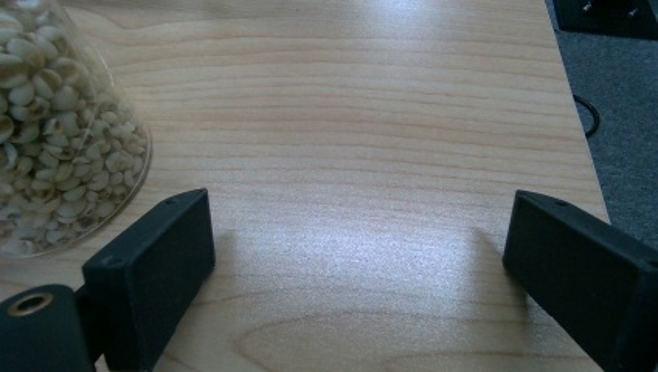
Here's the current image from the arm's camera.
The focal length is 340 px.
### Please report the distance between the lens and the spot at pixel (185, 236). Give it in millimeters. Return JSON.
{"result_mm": 74}

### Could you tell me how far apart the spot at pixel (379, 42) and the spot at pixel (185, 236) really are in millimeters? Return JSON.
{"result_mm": 114}

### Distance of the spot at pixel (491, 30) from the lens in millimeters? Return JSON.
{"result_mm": 148}

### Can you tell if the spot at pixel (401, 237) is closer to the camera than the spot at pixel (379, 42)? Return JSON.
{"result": true}

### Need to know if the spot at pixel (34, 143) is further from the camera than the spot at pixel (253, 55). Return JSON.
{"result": false}

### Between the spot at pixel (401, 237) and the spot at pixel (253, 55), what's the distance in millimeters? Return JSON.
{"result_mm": 97}

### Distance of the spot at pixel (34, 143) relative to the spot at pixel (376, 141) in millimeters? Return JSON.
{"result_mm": 95}

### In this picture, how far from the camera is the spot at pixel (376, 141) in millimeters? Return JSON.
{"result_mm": 120}

